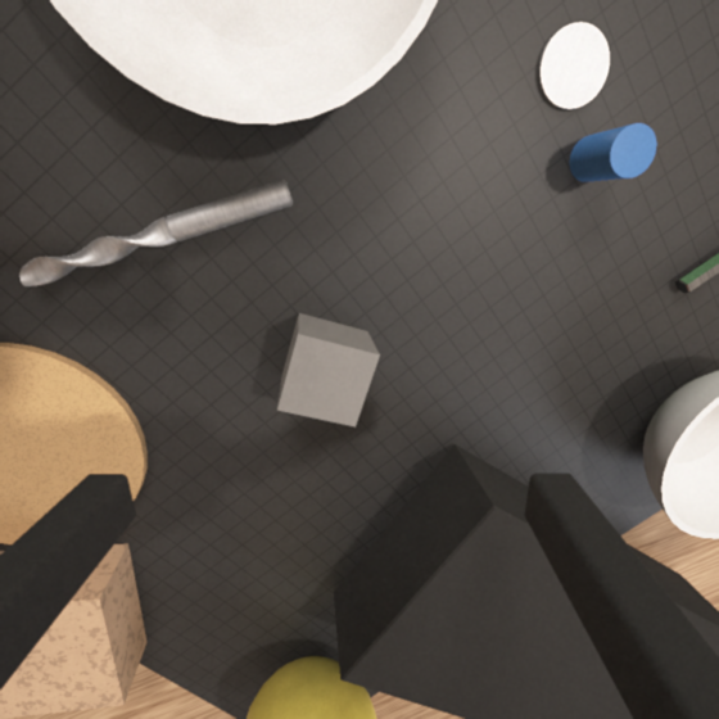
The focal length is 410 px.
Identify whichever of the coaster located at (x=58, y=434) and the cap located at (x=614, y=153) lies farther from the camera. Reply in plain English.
That's the coaster.

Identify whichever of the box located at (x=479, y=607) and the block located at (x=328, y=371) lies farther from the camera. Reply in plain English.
That's the box.

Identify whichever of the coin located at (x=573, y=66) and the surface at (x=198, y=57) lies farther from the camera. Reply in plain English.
That's the coin located at (x=573, y=66).

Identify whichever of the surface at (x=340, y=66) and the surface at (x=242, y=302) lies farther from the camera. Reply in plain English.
That's the surface at (x=242, y=302).

